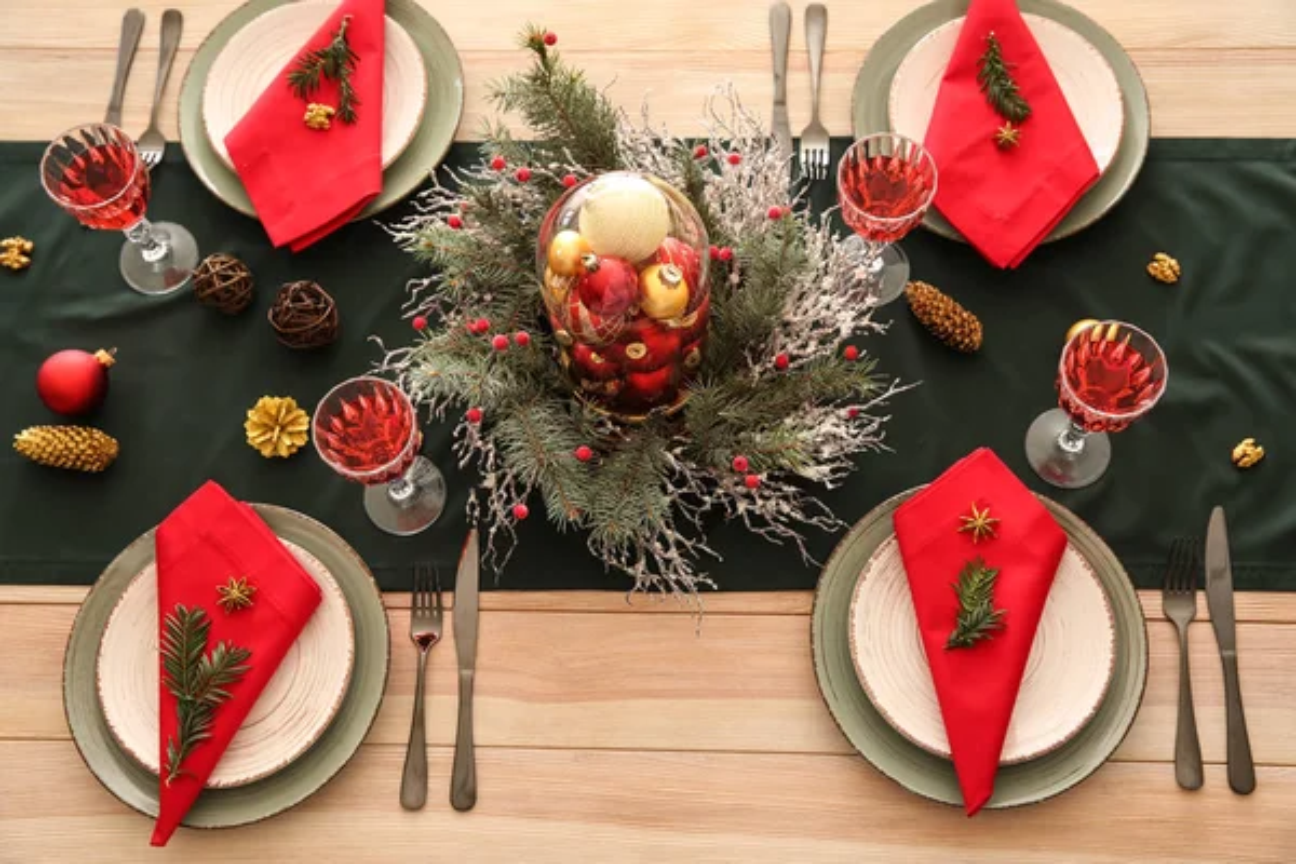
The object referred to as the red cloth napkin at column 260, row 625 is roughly 29 cm long.
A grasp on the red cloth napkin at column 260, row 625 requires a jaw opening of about 11 cm.
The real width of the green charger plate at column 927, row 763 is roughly 27 cm.
